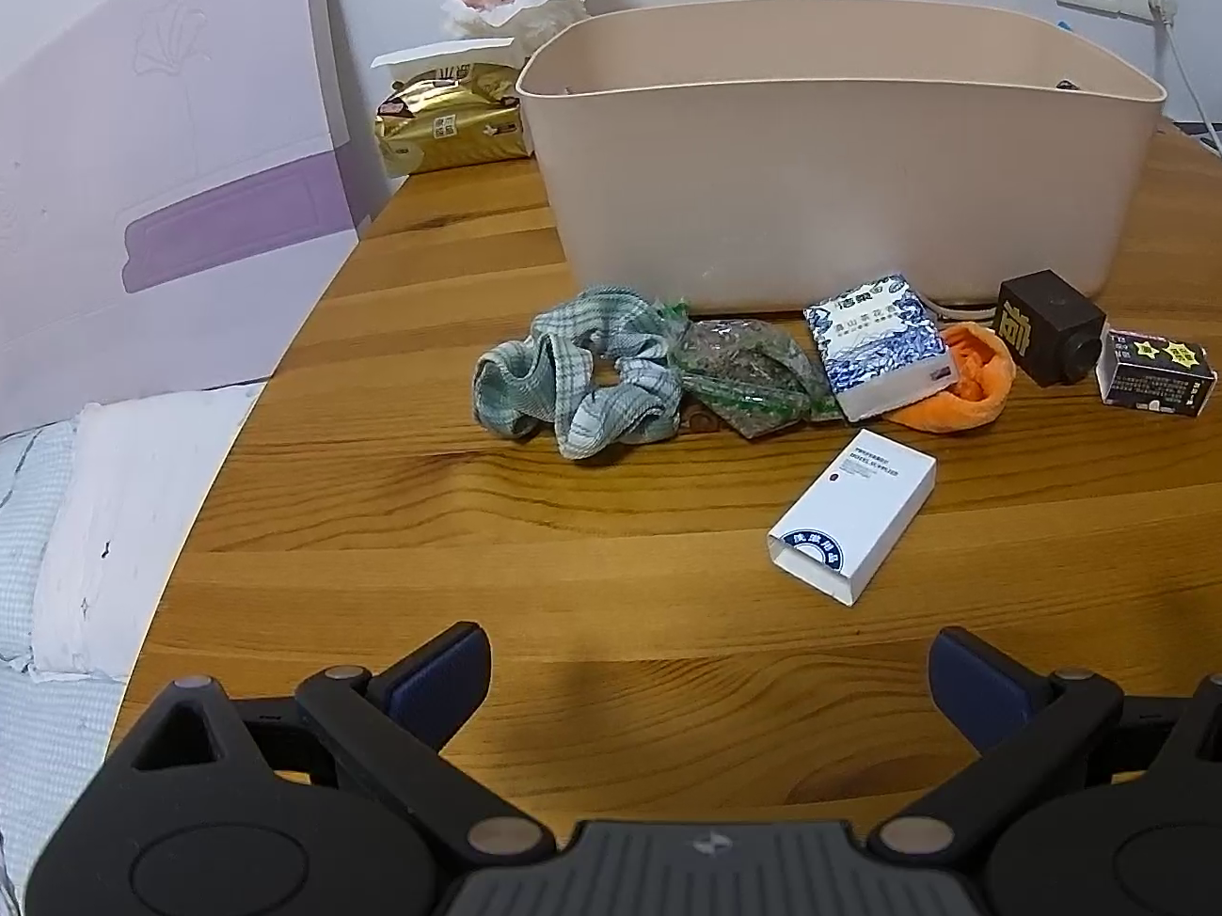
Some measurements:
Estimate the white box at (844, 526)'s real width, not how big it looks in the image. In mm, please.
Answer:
about 34 mm
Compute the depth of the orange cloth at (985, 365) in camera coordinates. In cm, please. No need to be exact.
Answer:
about 27 cm
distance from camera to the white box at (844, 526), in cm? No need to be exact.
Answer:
about 22 cm
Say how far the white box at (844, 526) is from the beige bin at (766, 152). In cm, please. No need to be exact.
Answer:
about 15 cm
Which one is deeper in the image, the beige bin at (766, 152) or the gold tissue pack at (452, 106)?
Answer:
the gold tissue pack
